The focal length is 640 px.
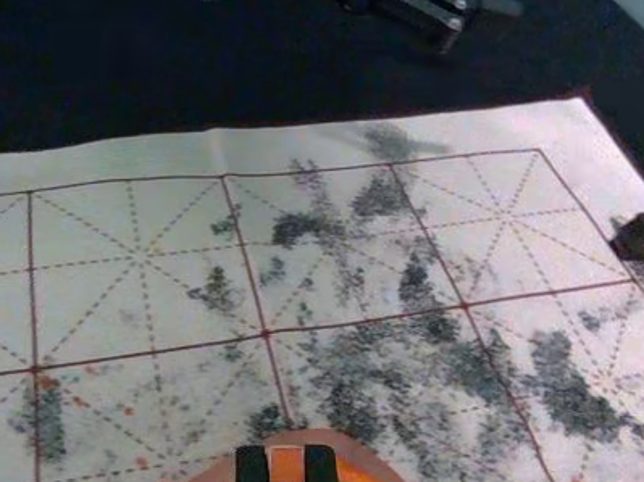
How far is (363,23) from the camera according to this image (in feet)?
1.508

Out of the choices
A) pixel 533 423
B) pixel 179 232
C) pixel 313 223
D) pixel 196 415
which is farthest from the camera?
pixel 313 223

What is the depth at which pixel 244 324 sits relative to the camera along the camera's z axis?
282 millimetres

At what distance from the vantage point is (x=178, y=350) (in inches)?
10.51

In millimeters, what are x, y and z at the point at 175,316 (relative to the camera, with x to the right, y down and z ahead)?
(-66, 34, 277)

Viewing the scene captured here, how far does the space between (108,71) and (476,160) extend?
0.227 meters

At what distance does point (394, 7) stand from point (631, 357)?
19.3 centimetres

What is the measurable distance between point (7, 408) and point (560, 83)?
15.57 inches

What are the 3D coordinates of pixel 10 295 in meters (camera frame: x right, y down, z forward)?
(-0.138, 0.024, 0.268)

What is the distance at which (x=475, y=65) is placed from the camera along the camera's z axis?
448 mm

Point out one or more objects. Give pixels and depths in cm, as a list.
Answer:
- little orange-ended block [286, 479]: 14.9 cm

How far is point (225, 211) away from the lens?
12.69 inches

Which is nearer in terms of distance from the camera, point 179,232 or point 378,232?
point 179,232

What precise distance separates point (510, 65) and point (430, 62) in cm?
5.8

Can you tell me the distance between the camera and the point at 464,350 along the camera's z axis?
0.295m

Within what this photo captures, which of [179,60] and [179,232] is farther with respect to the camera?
[179,60]

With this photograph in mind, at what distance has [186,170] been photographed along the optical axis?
0.336 m

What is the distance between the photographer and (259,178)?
0.343m
